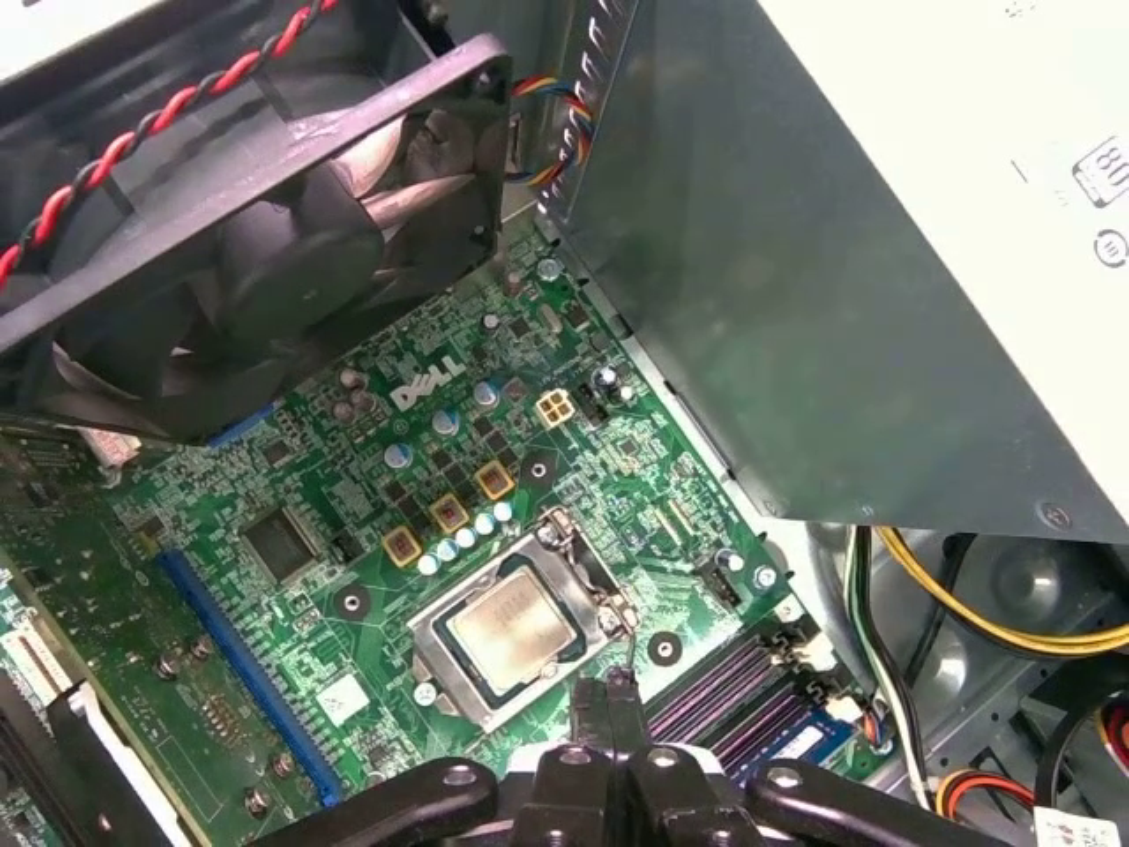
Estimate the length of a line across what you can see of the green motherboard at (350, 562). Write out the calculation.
Actual span: about 18.3 cm
Edges: (86, 671), (680, 427)
Span in pixels = sqrt((680 - 86)^2 + (671 - 427)^2) = 642 px
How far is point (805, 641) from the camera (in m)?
0.226
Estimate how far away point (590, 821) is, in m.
0.088
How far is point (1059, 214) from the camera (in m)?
0.112
